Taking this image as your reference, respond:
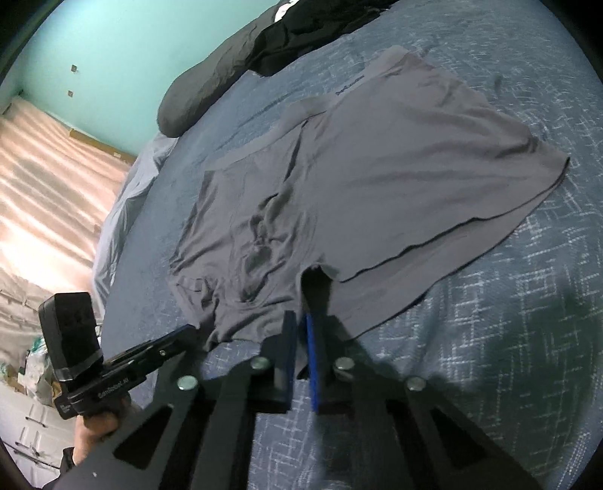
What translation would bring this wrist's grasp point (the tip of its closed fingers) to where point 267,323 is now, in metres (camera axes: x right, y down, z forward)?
(-0.025, 0.009, 0.029)

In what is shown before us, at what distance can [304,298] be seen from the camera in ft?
0.444

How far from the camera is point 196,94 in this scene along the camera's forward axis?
763mm

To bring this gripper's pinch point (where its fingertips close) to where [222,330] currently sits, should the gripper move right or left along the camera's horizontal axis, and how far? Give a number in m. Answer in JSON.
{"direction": "left", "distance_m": 0.066}

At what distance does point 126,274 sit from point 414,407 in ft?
2.735

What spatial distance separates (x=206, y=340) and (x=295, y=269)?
0.374ft

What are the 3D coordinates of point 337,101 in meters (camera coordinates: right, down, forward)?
(0.039, -0.169, 0.204)

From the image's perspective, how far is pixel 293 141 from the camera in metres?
0.222

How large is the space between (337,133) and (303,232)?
10.0cm

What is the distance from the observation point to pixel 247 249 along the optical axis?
0.202 metres

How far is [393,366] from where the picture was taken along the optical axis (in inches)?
3.67

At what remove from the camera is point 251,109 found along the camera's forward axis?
39.4cm

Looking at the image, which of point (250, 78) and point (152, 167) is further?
point (152, 167)

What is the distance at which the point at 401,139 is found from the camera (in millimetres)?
139

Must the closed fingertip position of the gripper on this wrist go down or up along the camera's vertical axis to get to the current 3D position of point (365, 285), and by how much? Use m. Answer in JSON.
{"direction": "up", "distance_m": 0.023}

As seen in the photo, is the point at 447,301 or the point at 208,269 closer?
the point at 447,301

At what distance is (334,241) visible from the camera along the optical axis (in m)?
0.147

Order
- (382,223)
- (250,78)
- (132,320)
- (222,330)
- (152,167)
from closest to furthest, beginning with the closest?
(382,223) < (222,330) < (132,320) < (250,78) < (152,167)

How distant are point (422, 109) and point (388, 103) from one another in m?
0.035

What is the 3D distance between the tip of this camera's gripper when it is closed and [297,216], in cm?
8.6

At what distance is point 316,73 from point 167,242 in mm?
403

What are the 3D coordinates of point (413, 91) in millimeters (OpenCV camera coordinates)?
(97, -145, 143)

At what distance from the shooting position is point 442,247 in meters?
0.100

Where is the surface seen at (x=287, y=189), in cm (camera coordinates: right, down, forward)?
(-1.2, -6.2, 19.8)

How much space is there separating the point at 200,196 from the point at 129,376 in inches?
10.93

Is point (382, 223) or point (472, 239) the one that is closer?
point (472, 239)

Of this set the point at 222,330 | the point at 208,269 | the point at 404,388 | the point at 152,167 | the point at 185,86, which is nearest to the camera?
the point at 404,388
